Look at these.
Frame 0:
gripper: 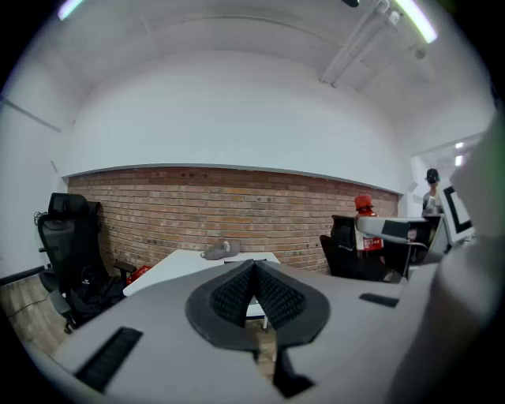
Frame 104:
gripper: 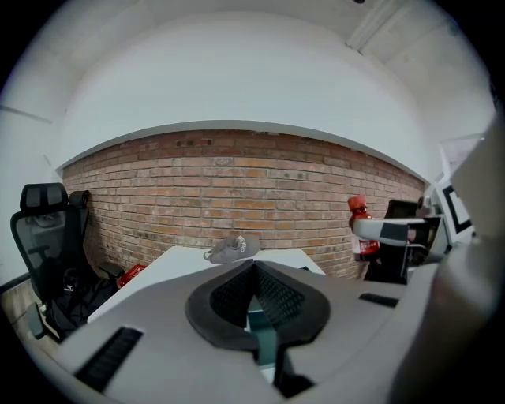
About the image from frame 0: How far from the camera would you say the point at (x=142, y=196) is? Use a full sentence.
The estimated depth of the point at (x=142, y=196) from the camera is 85 cm.
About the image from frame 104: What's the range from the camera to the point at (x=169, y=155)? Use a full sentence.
Looking through the camera, the point at (x=169, y=155) is about 61 cm away.
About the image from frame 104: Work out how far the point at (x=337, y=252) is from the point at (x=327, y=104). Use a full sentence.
The distance from the point at (x=337, y=252) to the point at (x=327, y=104) is 97 cm.
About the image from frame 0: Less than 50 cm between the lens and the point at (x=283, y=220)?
No.
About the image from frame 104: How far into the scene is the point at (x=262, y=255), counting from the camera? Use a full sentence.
From the lens, the point at (x=262, y=255) is about 63 cm away.
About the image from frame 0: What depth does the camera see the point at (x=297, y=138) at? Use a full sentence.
The estimated depth of the point at (x=297, y=138) from the camera is 89 cm.
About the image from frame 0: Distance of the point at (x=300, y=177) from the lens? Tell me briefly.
The point at (x=300, y=177) is at a depth of 103 cm.
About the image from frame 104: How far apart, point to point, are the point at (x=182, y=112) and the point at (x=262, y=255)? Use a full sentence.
A string stretched from the point at (x=182, y=112) to the point at (x=262, y=255) would measure 87 cm.
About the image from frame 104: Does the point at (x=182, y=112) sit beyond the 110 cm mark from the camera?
No.
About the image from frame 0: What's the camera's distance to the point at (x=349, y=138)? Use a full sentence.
The distance from the camera to the point at (x=349, y=138) is 97 cm.
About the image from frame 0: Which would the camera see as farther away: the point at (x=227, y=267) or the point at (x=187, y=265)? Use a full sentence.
Checking the point at (x=227, y=267) against the point at (x=187, y=265), the farther from the camera turns out to be the point at (x=187, y=265).
